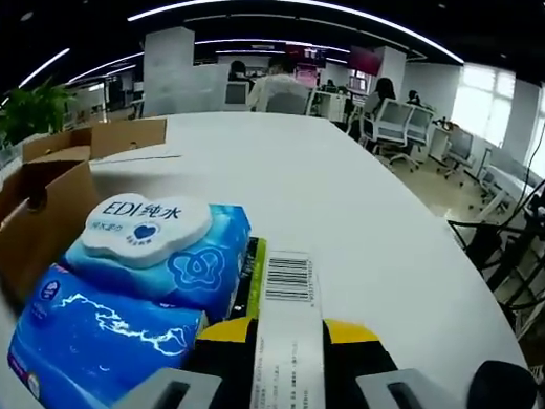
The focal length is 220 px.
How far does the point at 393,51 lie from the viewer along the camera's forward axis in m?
3.99

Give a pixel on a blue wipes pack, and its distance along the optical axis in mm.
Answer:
(136, 301), 93 mm

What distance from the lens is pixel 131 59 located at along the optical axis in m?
3.74

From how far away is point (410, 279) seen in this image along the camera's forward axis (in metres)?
0.19

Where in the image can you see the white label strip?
(286, 369)

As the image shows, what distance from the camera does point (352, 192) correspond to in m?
0.34

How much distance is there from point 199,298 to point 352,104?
3834 mm

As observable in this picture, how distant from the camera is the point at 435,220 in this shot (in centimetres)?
29.0

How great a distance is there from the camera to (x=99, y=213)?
13.9 cm

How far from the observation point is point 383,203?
1.037 feet

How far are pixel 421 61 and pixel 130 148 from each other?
618.5 centimetres

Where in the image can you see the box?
[37, 212]

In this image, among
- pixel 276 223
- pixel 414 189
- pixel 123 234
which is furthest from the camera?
pixel 414 189

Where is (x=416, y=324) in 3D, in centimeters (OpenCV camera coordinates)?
(12.7, 10.2, 14.2)

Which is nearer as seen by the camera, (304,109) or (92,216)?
(92,216)

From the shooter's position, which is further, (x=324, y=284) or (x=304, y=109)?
(x=304, y=109)

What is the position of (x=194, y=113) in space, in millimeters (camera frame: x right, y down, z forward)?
(-349, -412, 893)

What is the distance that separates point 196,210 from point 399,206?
308 mm

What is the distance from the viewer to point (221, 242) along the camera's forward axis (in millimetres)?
139

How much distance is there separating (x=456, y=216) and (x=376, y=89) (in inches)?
71.09
